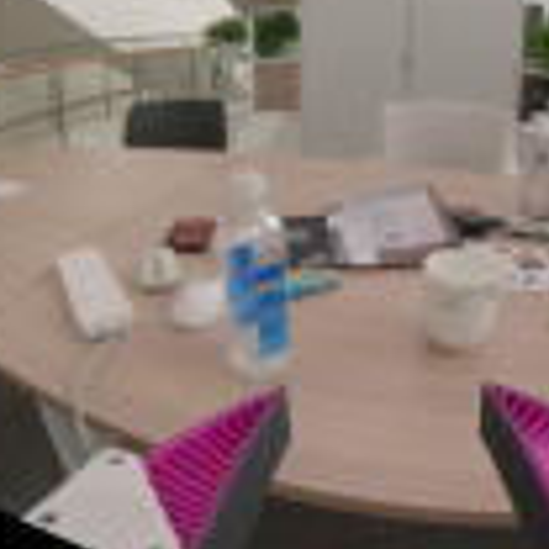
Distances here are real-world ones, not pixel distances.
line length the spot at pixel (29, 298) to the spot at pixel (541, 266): 31.7 in.
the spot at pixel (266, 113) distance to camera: 142.5 in.
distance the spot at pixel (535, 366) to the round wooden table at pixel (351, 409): 8.2 in.
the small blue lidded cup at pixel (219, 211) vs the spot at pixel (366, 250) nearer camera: Small blue lidded cup not visible.
